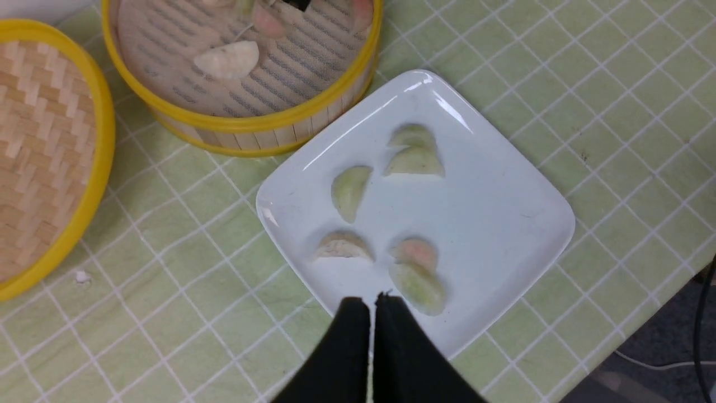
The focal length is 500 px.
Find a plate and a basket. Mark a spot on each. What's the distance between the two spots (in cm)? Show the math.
Plate: at (490, 213), depth ≈ 48.4 cm
Basket: at (56, 99), depth ≈ 45.3 cm
Gap in the image plane ≈ 40.9 cm
Depth gap = 48.4 − 45.3 = 3.1 cm
Distance = √(gap in the image plane² + depth gap²) = √(40.9² + 3.1²) = 41.0 cm
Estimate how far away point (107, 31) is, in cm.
44.6
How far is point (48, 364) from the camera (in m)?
0.436
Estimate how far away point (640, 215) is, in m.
0.494
